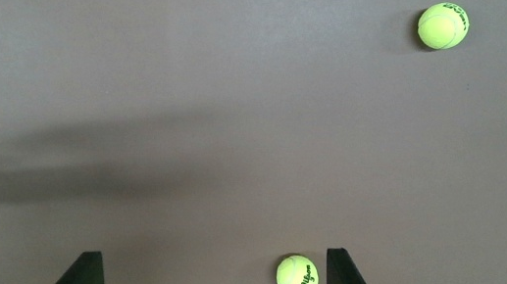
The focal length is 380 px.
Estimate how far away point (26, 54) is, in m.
0.594
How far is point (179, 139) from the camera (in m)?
0.616
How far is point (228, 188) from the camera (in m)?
0.629
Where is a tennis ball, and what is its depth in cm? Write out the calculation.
Pixel: (444, 23)
Opposite edges: (433, 6), (453, 46)
Size in pixels = √((453 - 433)² + (46 - 6)²) = 45 px
Actual size ≈ 6.5 cm
Distance = focal length · actual size / size in pixels = 380 · 6.5 / 45 = 54.9 cm
